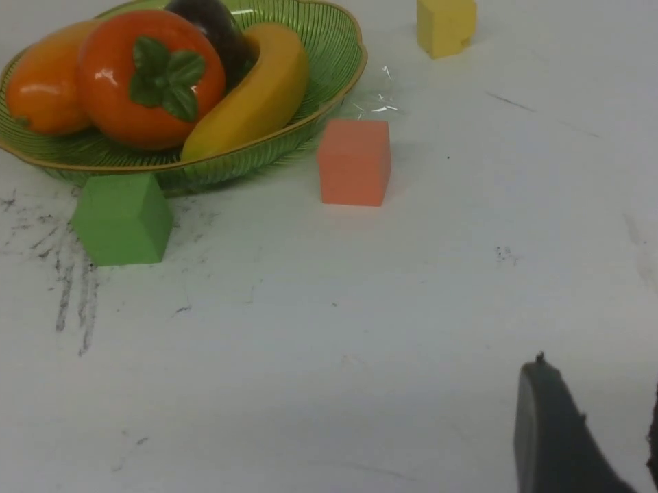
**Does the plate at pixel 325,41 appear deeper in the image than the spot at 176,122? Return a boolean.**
True

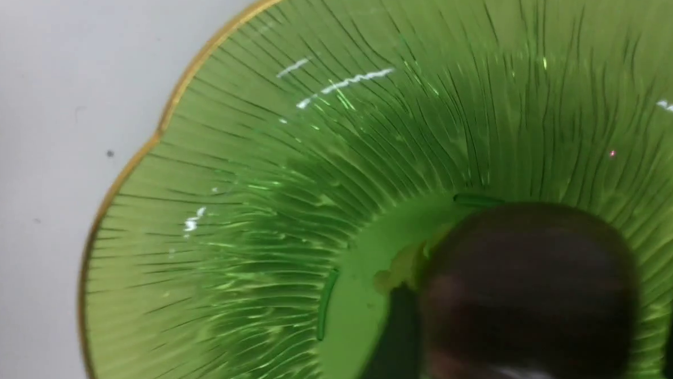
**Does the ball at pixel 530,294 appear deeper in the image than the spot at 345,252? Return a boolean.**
False

